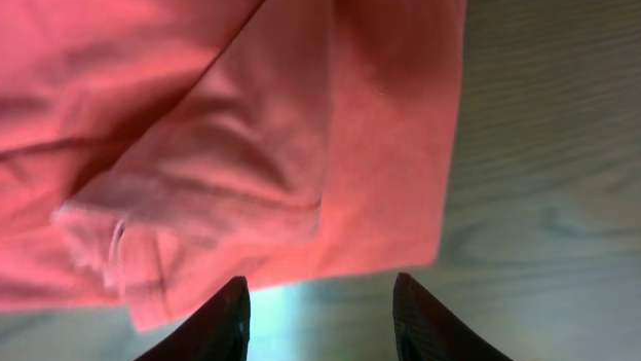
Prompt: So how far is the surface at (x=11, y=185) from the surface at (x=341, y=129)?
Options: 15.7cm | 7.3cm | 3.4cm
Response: 15.7cm

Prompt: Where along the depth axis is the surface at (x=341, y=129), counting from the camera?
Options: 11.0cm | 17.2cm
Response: 17.2cm

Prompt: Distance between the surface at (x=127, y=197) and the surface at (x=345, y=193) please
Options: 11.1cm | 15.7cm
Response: 11.1cm

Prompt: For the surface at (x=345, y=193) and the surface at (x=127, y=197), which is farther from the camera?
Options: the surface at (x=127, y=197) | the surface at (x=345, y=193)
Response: the surface at (x=345, y=193)

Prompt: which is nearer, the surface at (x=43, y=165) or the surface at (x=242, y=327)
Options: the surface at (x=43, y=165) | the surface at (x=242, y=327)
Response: the surface at (x=242, y=327)

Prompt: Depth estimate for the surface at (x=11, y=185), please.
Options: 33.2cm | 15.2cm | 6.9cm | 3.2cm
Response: 15.2cm

